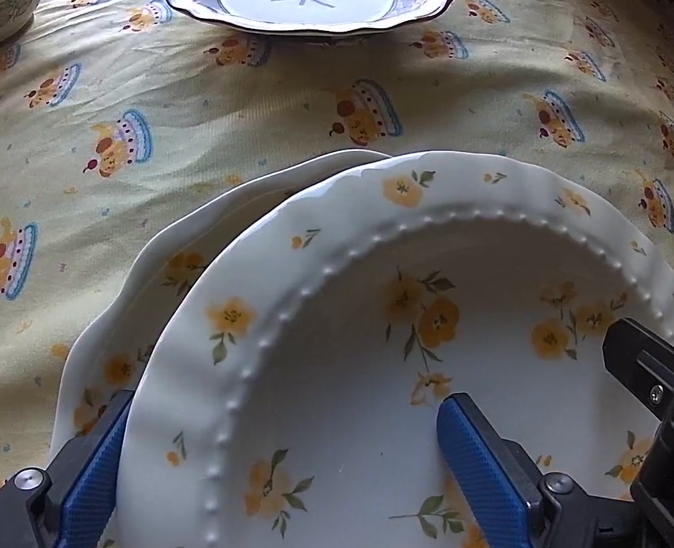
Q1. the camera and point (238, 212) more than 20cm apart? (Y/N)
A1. N

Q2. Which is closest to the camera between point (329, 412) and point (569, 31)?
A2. point (329, 412)

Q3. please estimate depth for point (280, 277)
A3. approx. 10.5cm

